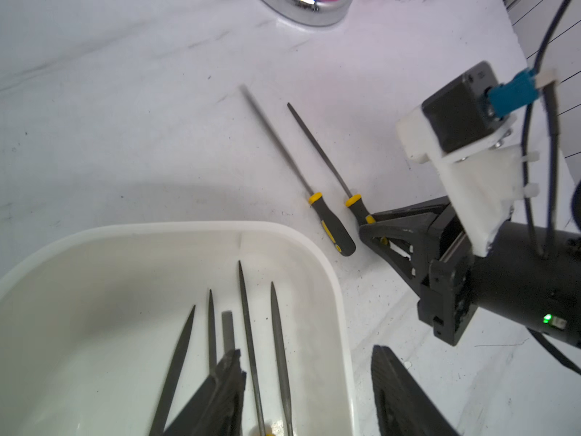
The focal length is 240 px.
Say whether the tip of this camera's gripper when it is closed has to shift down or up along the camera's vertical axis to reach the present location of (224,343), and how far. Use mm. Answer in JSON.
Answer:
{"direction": "down", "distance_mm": 35}

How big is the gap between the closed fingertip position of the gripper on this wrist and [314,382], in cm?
12.7

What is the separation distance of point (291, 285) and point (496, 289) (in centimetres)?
13.7

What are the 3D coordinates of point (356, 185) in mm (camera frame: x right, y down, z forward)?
(70, -32, 255)

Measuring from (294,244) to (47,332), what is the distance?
0.155 metres

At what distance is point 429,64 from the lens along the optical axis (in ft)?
1.140

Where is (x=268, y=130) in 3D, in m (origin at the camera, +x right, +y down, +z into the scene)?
(-0.020, -0.078, 0.233)

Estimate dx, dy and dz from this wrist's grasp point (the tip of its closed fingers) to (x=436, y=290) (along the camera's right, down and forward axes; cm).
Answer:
(8.2, -1.0, 4.6)

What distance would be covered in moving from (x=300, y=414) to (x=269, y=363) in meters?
0.044

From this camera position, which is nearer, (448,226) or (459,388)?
(448,226)

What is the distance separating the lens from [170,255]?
7.15 inches

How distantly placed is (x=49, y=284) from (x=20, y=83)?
5.66 inches

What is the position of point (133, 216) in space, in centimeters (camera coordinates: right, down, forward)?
(-11.2, -0.1, 18.0)

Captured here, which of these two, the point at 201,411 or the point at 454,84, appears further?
the point at 454,84

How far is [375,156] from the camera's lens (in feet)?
0.898

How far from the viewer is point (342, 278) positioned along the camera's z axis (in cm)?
22.7

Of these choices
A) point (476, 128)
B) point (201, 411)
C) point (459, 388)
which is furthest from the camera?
point (459, 388)

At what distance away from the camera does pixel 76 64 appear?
190mm

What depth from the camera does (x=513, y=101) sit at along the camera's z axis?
0.343 feet

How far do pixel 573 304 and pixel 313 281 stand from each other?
0.134m

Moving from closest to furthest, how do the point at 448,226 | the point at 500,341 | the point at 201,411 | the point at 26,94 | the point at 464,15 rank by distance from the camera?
the point at 201,411 → the point at 448,226 → the point at 26,94 → the point at 500,341 → the point at 464,15

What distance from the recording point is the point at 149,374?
16.3 cm

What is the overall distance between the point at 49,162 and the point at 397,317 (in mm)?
305

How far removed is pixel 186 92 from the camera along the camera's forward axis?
0.702 feet

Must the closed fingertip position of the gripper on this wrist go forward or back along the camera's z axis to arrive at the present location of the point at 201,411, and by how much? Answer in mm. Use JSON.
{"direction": "back", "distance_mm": 27}

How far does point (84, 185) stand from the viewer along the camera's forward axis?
174 mm
